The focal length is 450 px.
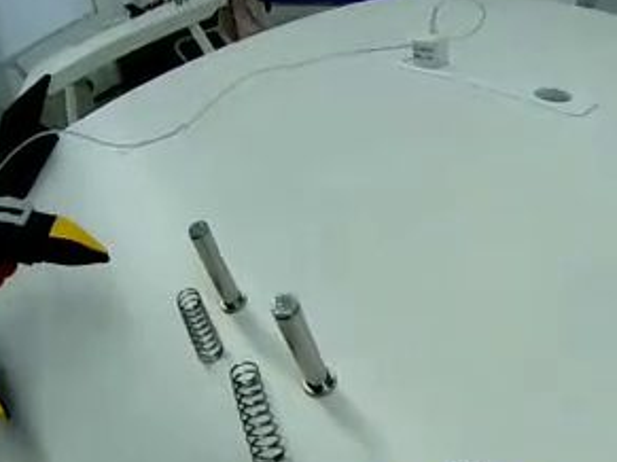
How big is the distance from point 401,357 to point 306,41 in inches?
26.61

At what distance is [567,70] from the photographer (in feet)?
1.510

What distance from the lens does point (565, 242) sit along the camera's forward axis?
23.9 centimetres

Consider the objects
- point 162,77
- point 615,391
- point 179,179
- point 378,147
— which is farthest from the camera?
point 162,77

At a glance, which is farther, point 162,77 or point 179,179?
point 162,77

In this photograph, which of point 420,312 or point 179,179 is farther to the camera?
point 179,179

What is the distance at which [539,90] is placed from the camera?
42.2 cm

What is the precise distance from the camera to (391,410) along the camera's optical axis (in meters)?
0.188

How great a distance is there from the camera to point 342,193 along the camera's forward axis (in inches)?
13.11

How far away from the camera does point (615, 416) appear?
148mm

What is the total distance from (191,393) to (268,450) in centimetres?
5.9

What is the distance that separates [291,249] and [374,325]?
8.9 cm

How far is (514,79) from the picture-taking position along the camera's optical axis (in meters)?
0.455

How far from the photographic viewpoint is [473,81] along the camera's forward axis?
0.464m

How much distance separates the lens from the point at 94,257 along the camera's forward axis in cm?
28.2

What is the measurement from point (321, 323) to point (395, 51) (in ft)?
1.603

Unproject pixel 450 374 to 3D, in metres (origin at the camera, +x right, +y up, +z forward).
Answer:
(0.064, -0.067, 0.193)

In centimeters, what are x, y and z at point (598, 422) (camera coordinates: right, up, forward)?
(12.0, -8.4, 14.9)

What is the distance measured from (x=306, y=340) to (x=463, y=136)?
25.9 centimetres

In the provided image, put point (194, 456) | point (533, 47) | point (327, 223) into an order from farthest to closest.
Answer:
point (533, 47) → point (327, 223) → point (194, 456)

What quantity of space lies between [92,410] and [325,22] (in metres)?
0.841

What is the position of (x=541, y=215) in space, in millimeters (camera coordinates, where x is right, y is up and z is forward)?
(151, 12, 264)

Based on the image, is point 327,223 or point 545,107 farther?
point 545,107
